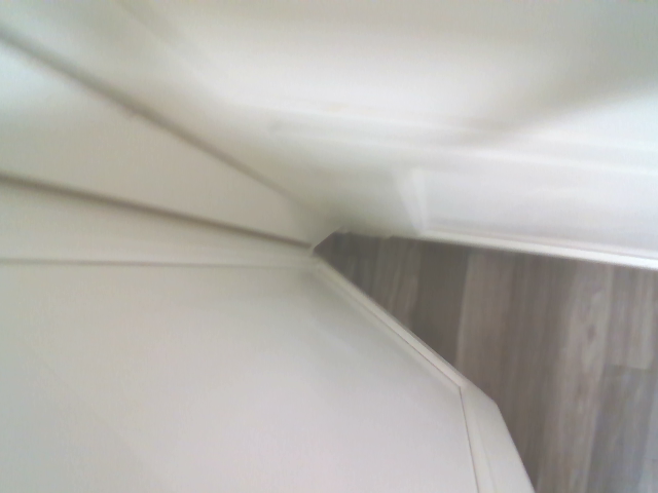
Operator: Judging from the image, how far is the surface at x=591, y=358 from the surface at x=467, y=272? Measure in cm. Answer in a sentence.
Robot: The surface at x=467, y=272 lies at a distance from the surface at x=591, y=358 of about 21.7 centimeters.
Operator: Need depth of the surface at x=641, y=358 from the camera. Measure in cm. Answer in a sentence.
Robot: Relative to the camera, the surface at x=641, y=358 sits at a depth of 91.3 centimeters.
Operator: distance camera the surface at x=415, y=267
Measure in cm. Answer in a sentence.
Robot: Looking through the camera, the surface at x=415, y=267 is about 96.3 centimeters away.
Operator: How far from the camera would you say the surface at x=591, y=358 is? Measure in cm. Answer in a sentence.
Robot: The camera sees the surface at x=591, y=358 at a depth of 92.3 centimeters.
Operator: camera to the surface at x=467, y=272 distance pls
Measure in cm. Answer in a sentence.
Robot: The range from the camera to the surface at x=467, y=272 is 95.1 centimeters.
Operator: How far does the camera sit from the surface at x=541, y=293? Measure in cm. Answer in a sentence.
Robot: Along the camera's viewing axis, the surface at x=541, y=293 is 93.5 centimeters out.
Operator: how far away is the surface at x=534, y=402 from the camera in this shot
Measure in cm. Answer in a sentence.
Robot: From the viewpoint of this photo, the surface at x=534, y=402 is 93.4 centimeters away.
